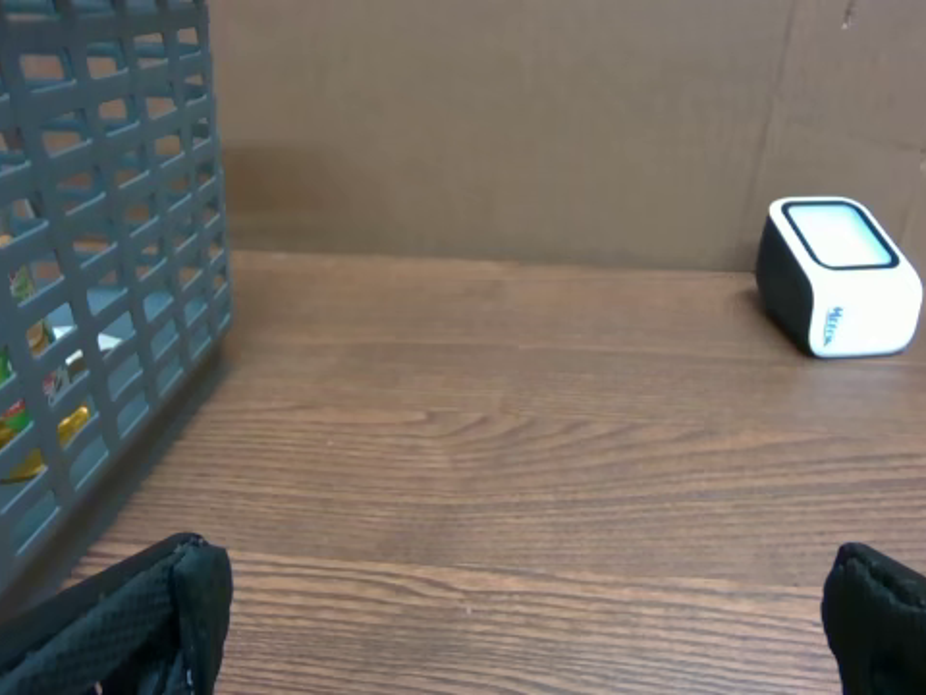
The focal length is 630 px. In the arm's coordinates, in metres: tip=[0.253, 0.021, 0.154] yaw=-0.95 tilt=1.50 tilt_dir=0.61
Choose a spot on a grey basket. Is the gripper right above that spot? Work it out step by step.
Grey basket: at (58, 97)
Where the gripper would land: below the picture
Gap right in the picture ≈ -0.176 m
Gap up in the picture ≈ 0.186 m
Picture right, in the arm's axes = (cos(yaw), sin(yaw)) = (cos(-0.95), sin(-0.95)) = (0.582, -0.813)
Picture up, in the arm's axes = (-sin(yaw), cos(yaw)) = (0.813, 0.582)
Move = gap right · picture right + gap up · picture up = -0.176 · (0.582, -0.813) + 0.186 · (0.813, 0.582) = (0.049, 0.251) m
New position = tip + move = (0.253, 0.021) + (0.049, 0.251) = (0.302, 0.272) m
Distance to move = √(0.049² + 0.251²) = 0.256 m
Lined up (within 0.02 m)? 0.256 ≥ 0.02, so no
